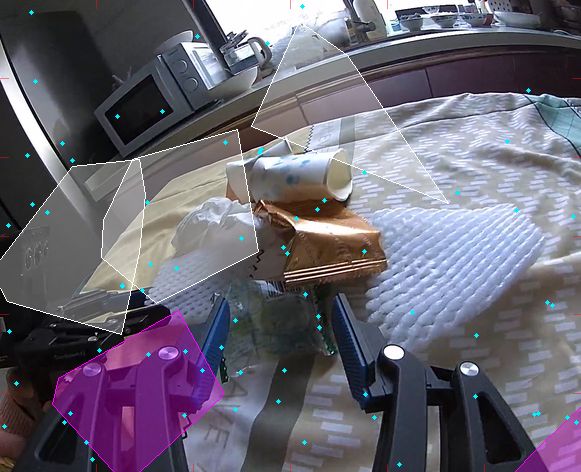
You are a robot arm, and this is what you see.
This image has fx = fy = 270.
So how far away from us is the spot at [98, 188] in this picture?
732 mm.

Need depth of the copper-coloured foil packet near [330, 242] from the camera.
149 mm.

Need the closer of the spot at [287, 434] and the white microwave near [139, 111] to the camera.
The spot at [287, 434].

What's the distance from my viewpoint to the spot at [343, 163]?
226 mm.

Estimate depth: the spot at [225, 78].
939 mm.

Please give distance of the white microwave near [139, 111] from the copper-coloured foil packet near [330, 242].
949 mm.

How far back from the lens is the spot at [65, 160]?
652 mm.

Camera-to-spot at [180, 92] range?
732 mm.

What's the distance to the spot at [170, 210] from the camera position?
393 mm.

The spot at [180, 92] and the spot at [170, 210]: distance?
578 mm.

